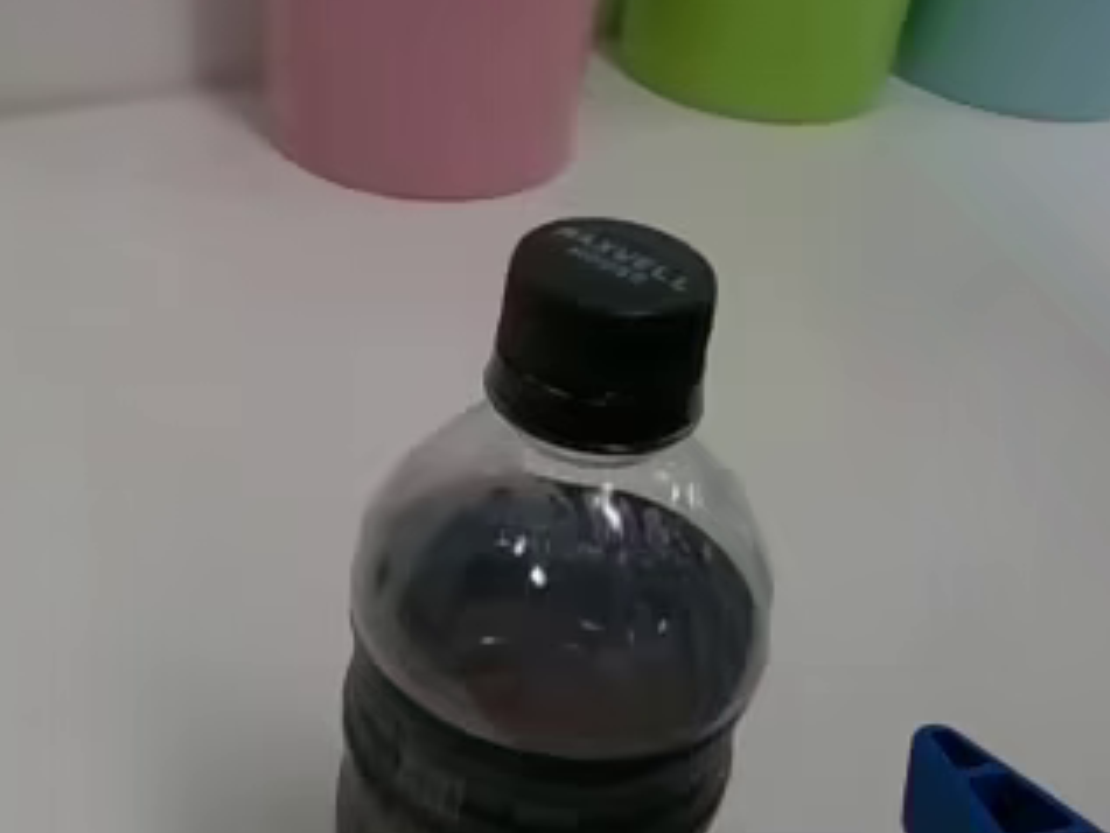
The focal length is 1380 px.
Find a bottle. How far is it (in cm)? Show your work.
Location: (544, 687)
Opposite edges: (347, 673), (749, 702)
Apparent size = √((749 − 347)² + (702 − 673)²) = 403 px
True size ≈ 6.5 cm
Distance from the camera = focal length × true size ÷ apparent size = 1380 × 6.5 ÷ 403 = 22.3 cm
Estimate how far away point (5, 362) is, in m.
0.492
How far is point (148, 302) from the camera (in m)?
0.535
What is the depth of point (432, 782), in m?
0.218
